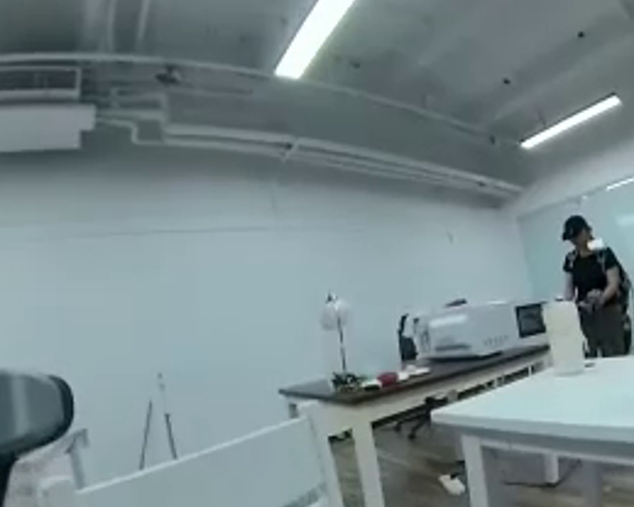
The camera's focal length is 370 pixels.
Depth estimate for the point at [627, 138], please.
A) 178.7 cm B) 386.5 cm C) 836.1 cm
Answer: B
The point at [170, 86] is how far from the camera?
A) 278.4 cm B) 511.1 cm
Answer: A
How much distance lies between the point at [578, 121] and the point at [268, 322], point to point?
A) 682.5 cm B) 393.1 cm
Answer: B
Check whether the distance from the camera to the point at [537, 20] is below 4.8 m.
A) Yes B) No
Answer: A
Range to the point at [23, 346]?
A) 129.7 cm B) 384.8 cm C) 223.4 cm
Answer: C
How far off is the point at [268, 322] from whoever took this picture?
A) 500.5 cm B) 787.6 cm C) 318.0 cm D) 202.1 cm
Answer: C
